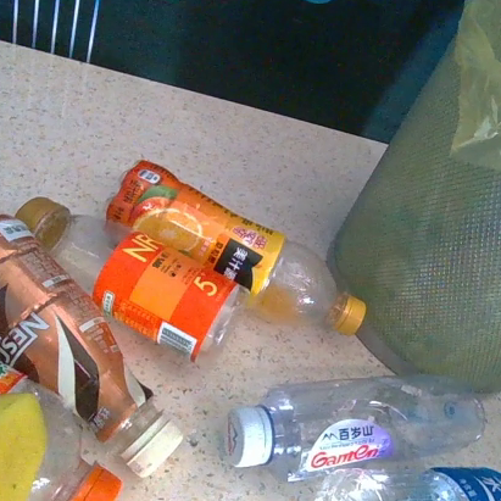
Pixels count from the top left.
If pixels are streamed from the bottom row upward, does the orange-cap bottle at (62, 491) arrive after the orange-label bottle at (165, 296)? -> no
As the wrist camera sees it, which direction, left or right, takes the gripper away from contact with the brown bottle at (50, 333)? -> right
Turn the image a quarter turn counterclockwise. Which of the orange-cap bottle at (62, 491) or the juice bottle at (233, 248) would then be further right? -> the orange-cap bottle
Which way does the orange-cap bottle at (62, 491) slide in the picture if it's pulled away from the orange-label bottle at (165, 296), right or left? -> left
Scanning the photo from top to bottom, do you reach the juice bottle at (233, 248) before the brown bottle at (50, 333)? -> yes
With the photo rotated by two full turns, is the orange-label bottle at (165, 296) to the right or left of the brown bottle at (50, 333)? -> right
